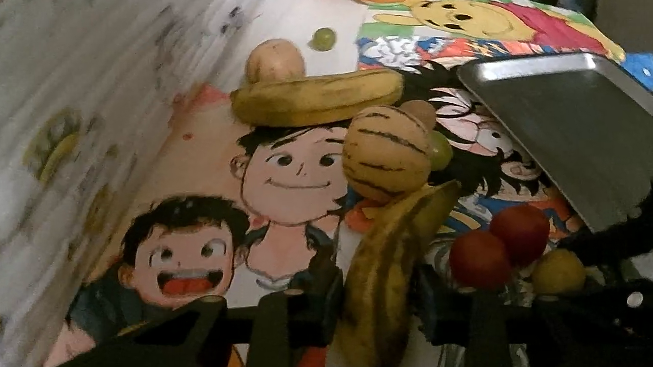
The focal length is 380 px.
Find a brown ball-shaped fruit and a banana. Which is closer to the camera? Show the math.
Brown ball-shaped fruit: at (387, 163), depth ≈ 18.2 cm
Banana: at (325, 98), depth ≈ 25.4 cm
Comparison: 18.2 < 25.4
Closer: brown ball-shaped fruit
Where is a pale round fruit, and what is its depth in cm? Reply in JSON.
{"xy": [559, 271], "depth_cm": 15.8}
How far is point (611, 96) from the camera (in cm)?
32.2
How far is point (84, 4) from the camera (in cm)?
11.0
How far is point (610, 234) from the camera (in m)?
0.16
